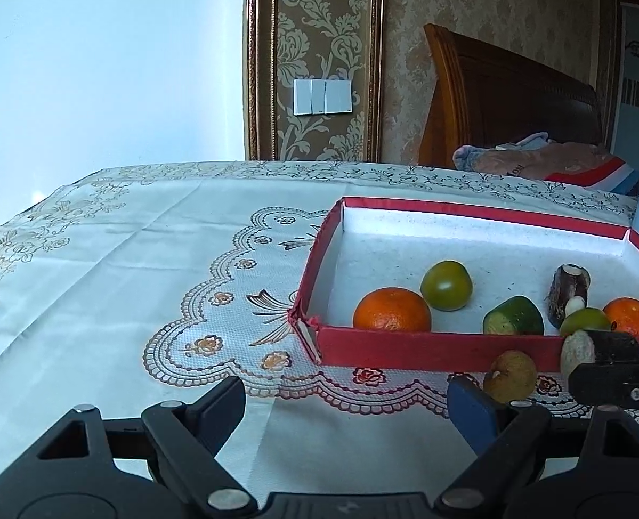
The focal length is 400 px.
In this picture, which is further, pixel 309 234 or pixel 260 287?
pixel 309 234

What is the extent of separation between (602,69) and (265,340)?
10.294 feet

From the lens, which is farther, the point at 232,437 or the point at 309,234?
the point at 309,234

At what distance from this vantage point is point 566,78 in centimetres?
173.8

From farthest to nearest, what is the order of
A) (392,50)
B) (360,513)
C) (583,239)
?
(392,50) > (583,239) > (360,513)

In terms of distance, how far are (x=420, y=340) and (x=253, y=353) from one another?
0.320 feet

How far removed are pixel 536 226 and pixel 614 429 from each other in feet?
1.060

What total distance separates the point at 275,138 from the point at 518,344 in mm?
842

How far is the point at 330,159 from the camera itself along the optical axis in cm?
105.2

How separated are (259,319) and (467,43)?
1349 millimetres

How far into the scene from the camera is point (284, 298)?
28.3 cm

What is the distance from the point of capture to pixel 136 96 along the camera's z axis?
75.9 cm

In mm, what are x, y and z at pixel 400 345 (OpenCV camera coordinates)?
(41, 43, 196)

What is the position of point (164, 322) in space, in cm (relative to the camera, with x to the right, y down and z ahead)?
(-10.5, 4.1, 25.5)

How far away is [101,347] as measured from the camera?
22.8 centimetres

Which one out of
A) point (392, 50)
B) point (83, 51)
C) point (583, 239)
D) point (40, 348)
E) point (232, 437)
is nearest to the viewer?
point (232, 437)

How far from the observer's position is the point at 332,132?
1023 millimetres

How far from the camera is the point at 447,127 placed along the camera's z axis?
3.876 ft

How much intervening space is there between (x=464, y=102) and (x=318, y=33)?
555 millimetres

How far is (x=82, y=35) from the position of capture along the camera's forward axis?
0.637 meters

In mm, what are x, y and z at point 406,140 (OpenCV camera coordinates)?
(282, -393, 1255)

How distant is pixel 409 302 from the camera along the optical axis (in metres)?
0.214

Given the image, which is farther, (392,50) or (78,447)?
(392,50)
